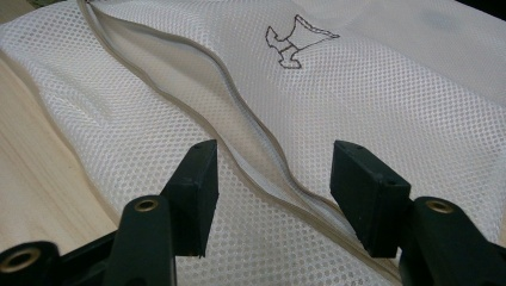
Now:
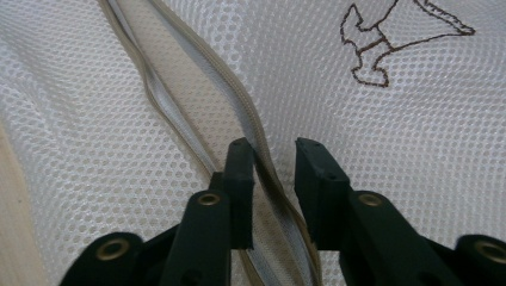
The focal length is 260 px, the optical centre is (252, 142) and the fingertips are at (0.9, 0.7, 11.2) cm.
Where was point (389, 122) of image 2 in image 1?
[308, 87]
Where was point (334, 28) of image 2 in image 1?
[262, 38]
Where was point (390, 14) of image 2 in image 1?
[293, 33]
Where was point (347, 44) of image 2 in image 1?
[272, 47]
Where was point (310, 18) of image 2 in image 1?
[247, 34]
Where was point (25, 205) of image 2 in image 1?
[75, 169]
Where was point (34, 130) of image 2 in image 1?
[82, 123]
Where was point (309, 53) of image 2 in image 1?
[251, 52]
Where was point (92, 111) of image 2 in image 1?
[124, 108]
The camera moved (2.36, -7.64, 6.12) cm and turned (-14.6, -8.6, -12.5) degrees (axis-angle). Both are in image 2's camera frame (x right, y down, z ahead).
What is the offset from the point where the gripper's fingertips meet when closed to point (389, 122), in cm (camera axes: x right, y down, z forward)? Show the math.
Same point in image 1: (308, 87)
Lens distortion: small
Corrected for the turn = (308, 87) rotated by (14.6, 8.6, 12.5) degrees = (378, 28)
Parallax in y = 28 − 122 = -94 px
Pixels from centre = 28 − 142 = -114 px
Depth = (focal length × move down − pixels from centre × move ahead) ÷ parallax = (260 × (-7.64) − (-114) × 6.12) ÷ (-94) = (-1986.4 − (-697.68)) ÷ (-94) = -1288.72 ÷ (-94) = 13.7 cm
Right of the camera = (x − centre x) × depth ÷ focal length = (389 − 252) × 13.7 ÷ 260 = 7.2 cm
Down from the camera = (y − centre y) × depth ÷ focal length = (122 − 142) × 13.7 ÷ 260 = -1.1 cm
From the fingertips = (right, down, depth) − fingertips = (7.2, -1.1, 13.7) − (0.9, 0.7, 11.2) = (6.3, -1.8, 2.5) cm
Between the fingers? no
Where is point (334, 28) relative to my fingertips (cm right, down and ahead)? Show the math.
Same point in image 1: (262, 38)
Lens distortion: small
Corrected for the turn = (262, 38) rotated by (14.6, 8.6, 12.5) degrees = (341, -43)
Parallax in y = -43 − 28 = -71 px
Pixels from centre = -43 − 142 = -185 px
Depth = (focal length × move down − pixels from centre × move ahead) ÷ parallax = (260 × (-7.64) − (-185) × 6.12) ÷ (-71) = (-1986.4 − (-1132.2)) ÷ (-71) = -854.2 ÷ (-71) = 12.0 cm
Right of the camera = (x − centre x) × depth ÷ focal length = (334 − 252) × 12.0 ÷ 260 = 3.8 cm
Down from the camera = (y − centre y) × depth ÷ focal length = (28 − 142) × 12.0 ÷ 260 = -5.3 cm
From the fingertips = (right, down, depth) − fingertips = (3.8, -5.3, 12.0) − (0.9, 0.7, 11.2) = (2.9, -6.0, 0.8) cm
Between the fingers? no
